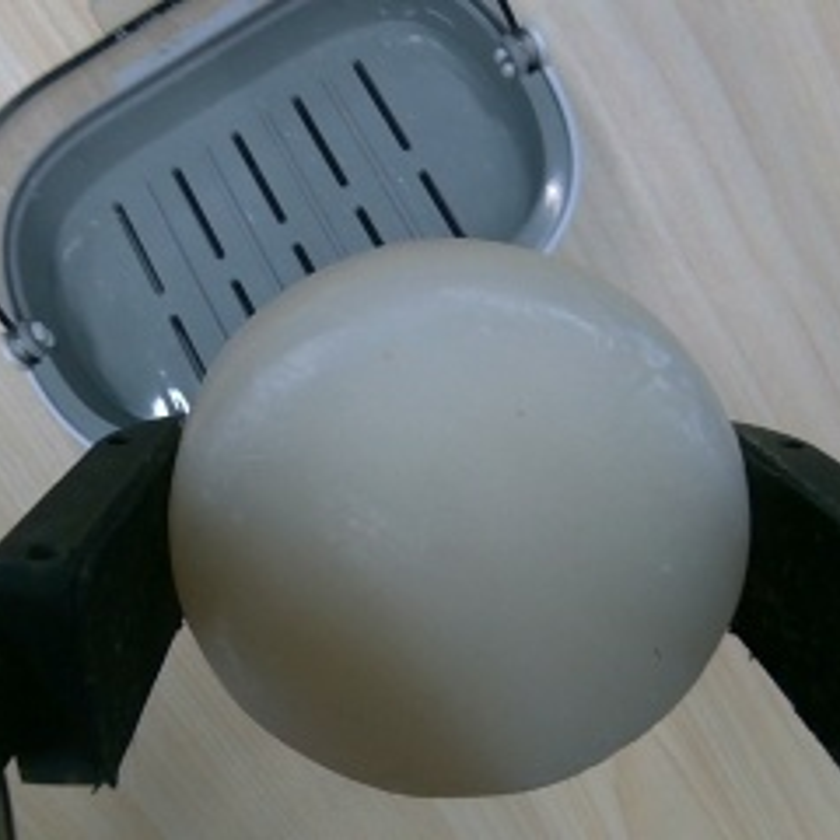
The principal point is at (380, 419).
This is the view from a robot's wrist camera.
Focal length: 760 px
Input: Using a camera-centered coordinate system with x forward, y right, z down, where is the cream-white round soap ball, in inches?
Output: (3.0, 0.3, 0.3)
